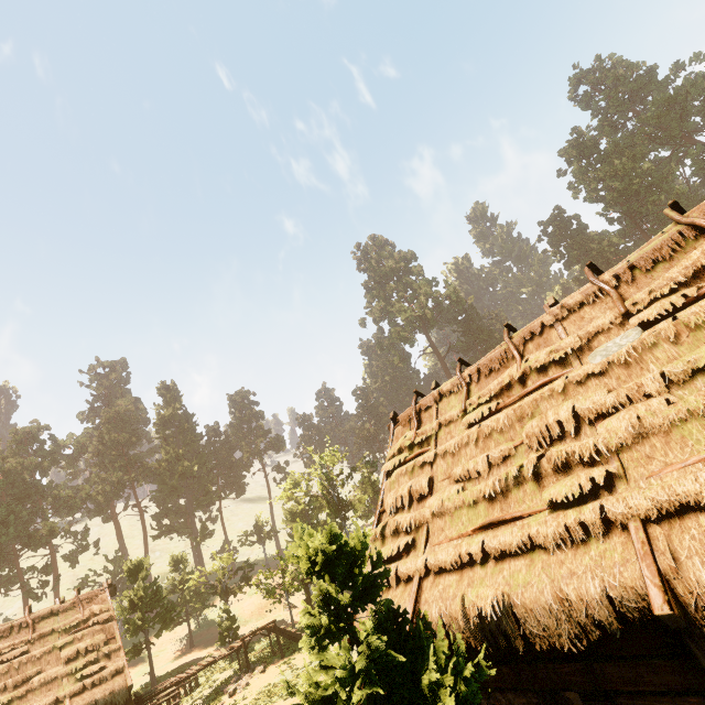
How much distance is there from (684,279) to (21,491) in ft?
195

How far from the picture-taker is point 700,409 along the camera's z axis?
15.1 ft

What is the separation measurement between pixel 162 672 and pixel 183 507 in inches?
1134

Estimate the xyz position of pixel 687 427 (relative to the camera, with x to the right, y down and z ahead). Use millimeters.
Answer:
(4453, 1002, 4680)

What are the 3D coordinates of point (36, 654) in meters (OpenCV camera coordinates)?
(-14.23, 13.64, 15.90)

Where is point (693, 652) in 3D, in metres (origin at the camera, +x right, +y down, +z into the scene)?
(3.84, 3.38, 3.97)

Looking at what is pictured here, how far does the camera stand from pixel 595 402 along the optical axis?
5.91 m

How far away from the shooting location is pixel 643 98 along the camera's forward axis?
56469mm

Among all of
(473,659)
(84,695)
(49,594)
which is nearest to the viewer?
(473,659)

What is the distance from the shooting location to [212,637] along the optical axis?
36.2 m

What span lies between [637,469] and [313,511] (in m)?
44.7

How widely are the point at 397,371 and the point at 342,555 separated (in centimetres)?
6814

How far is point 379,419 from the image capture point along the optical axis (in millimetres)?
65500

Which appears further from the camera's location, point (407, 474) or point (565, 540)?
point (407, 474)

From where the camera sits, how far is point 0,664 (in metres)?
15.5

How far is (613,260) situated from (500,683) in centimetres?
6310

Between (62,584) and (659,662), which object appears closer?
(659,662)

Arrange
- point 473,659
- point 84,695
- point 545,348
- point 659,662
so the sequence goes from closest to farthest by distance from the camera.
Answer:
point 659,662
point 473,659
point 545,348
point 84,695

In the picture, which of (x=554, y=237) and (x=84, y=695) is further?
(x=554, y=237)

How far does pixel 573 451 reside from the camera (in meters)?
5.76

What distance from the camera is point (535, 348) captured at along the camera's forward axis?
8.42 metres

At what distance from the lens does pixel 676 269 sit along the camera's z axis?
6.32 m

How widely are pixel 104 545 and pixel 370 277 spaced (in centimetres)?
8174
